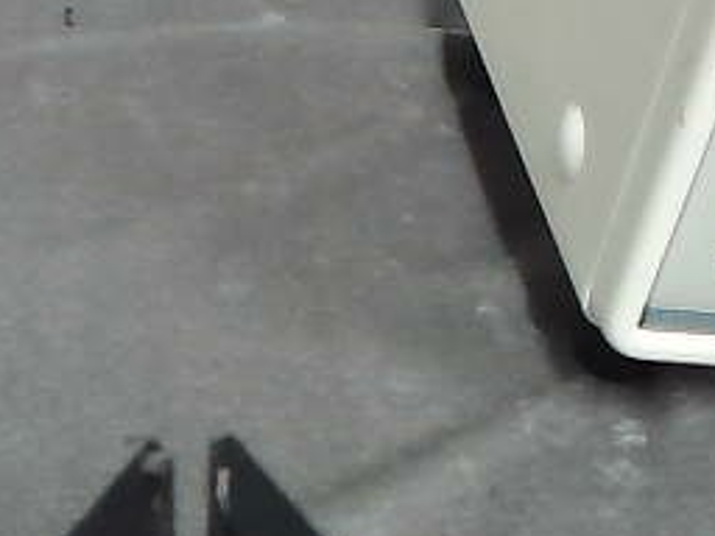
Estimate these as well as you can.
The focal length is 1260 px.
Operator: How far is the point at 20,252 from me, looking through this camera?
Options: 15.2 centimetres | 32.6 centimetres | 7.1 centimetres | 3.3 centimetres
Robot: 32.6 centimetres
Operator: I need the actual distance from the point at 252,107 to the point at 632,241, not the on-screen one.
Options: 16.2 centimetres | 10.4 centimetres
Robot: 16.2 centimetres
Operator: Report the depth value at the point at 297,369.
Options: 120.1 centimetres | 30.9 centimetres | 61.0 centimetres
Robot: 30.9 centimetres
